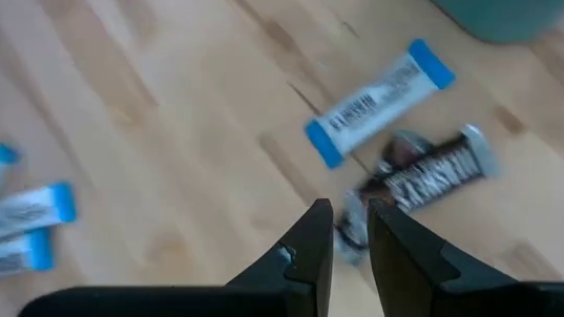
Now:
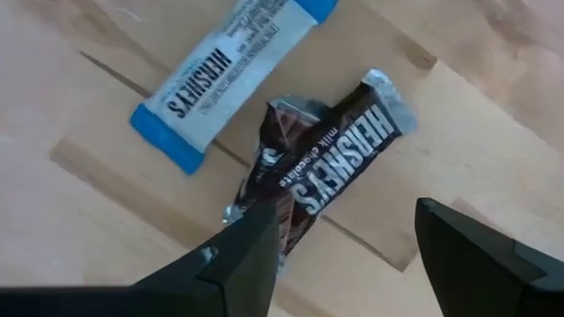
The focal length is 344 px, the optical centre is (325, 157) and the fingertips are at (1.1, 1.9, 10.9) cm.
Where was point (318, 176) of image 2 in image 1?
[413, 187]
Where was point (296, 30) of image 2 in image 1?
[423, 91]
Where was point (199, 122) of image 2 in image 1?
[346, 137]
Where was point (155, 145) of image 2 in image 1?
[315, 146]
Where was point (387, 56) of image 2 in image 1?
[485, 118]
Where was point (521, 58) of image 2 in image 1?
out of view
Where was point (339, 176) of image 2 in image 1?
[428, 191]
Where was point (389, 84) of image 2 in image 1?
[481, 138]
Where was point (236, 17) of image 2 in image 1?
[384, 77]
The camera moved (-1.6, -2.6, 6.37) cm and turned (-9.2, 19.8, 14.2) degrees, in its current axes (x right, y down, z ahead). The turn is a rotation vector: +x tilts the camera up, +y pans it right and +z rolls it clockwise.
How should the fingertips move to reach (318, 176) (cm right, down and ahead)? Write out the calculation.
Match in image 1: (413, 187)
Lens distortion: small
With the camera's turn undone = (413, 187) rotated by (9.2, -19.8, -14.2) degrees = (291, 124)
Disparity in y = 124 − 176 = -52 px
Pixels from centre = 124 − 157 = -33 px
Depth = (focal length × move down − pixels from centre × move ahead) ÷ disparity = (344 × (-2.6) − (-33) × 6.37) ÷ (-52) = (-894.4 − (-210.21)) ÷ (-52) = -684.19 ÷ (-52) = 13.2 cm
Right of the camera = (x − centre x) × depth ÷ focal length = (318 − 325) × 13.2 ÷ 344 = -0.3 cm
Down from the camera = (y − centre y) × depth ÷ focal length = (176 − 157) × 13.2 ÷ 344 = 0.7 cm
From the fingertips = (right, down, depth) − fingertips = (-0.3, 0.7, 13.2) − (1.1, 1.9, 10.9) = (-1.4, -1.2, 2.3) cm
Is that point where the fingertips would close? no
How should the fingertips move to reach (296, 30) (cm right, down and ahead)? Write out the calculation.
Match in image 1: (423, 91)
Lens distortion: small
With the camera's turn undone = (423, 91) rotated by (9.2, -19.8, -14.2) degrees = (278, 26)
Disparity in x = 278 − 296 = -18 px
Pixels from centre = 278 − 325 = -47 px
Depth = (focal length × move right − pixels from centre × move ahead) ÷ disparity = (344 × (-1.6) − (-47) × 6.37) ÷ (-18) = (-550.4 − (-299.39)) ÷ (-18) = -251.01 ÷ (-18) = 13.9 cm
Right of the camera = (x − centre x) × depth ÷ focal length = (296 − 325) × 13.9 ÷ 344 = -1.2 cm
Down from the camera = (y − centre y) × depth ÷ focal length = (30 − 157) × 13.9 ÷ 344 = -5.1 cm
From the fingertips = (right, down, depth) − fingertips = (-1.2, -5.1, 13.9) − (1.1, 1.9, 10.9) = (-2.3, -7.0, 3.0) cm
Is that point where the fingertips would close? no
